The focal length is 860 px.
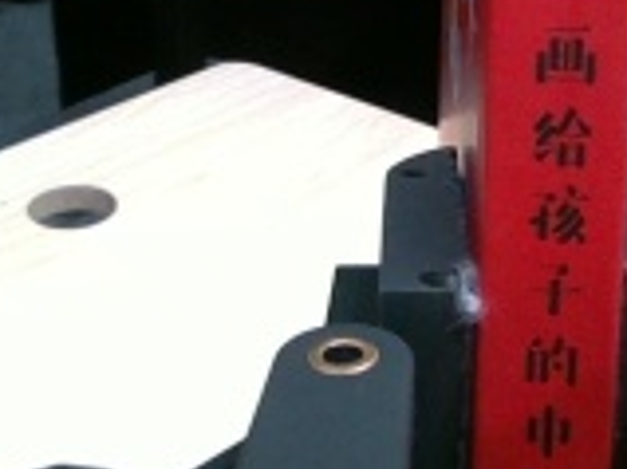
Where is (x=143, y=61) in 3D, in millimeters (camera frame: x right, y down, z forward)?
(-346, -363, 1817)

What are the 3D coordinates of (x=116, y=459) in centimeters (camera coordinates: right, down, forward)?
(-7.9, 9.1, 37.4)

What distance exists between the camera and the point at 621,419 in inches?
3.13

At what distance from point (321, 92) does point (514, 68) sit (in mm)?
634

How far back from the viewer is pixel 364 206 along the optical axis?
551mm

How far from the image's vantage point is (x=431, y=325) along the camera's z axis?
0.08m

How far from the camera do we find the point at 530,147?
6.9 cm

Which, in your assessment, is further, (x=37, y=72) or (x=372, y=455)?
(x=37, y=72)

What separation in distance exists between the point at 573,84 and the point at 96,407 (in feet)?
1.18

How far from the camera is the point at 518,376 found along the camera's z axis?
0.07 metres

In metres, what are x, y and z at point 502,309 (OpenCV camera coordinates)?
(0.016, 0.006, 0.072)

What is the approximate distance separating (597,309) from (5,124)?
217.3 cm

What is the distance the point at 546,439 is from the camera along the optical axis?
7.4 centimetres

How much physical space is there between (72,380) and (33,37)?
2.34 metres

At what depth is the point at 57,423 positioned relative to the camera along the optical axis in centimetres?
38.9

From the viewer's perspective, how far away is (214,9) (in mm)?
1860

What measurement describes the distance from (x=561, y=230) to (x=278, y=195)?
49.0 centimetres

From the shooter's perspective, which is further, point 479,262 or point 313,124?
point 313,124

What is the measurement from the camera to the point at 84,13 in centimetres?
166.6

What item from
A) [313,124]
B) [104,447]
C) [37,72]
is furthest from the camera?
[37,72]

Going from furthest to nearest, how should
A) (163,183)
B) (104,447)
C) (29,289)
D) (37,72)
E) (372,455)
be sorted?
1. (37,72)
2. (163,183)
3. (29,289)
4. (104,447)
5. (372,455)

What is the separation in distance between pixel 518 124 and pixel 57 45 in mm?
1696
